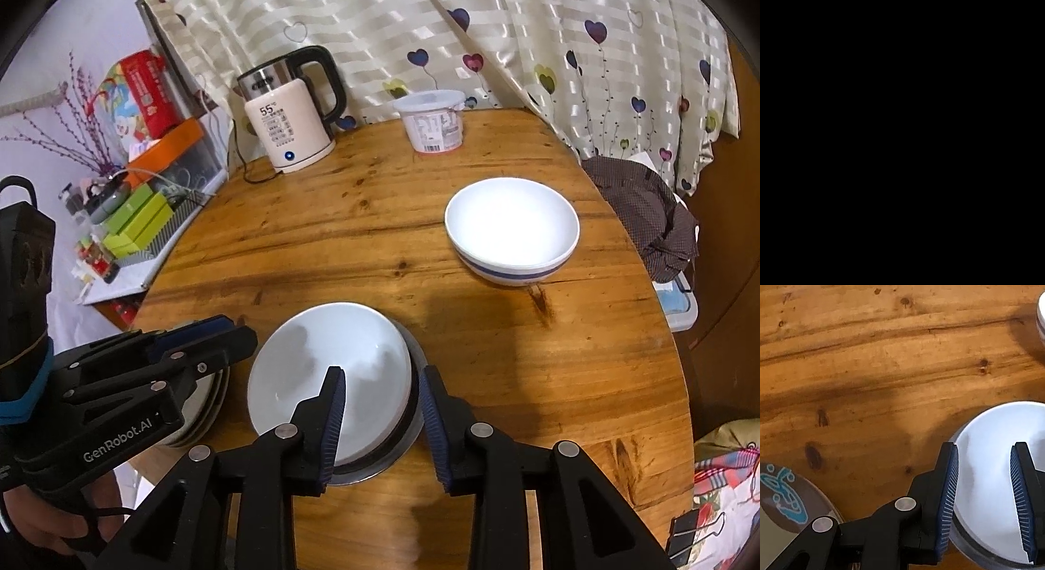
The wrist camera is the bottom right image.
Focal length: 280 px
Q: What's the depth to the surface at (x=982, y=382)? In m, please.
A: 0.264 m
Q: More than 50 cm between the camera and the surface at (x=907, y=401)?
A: no
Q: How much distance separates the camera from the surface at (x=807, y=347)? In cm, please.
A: 30.5 cm
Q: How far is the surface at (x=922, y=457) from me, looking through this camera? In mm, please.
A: 233 mm
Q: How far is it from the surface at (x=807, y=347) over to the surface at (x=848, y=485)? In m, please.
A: 0.173 m
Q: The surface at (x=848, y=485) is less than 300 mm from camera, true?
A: yes
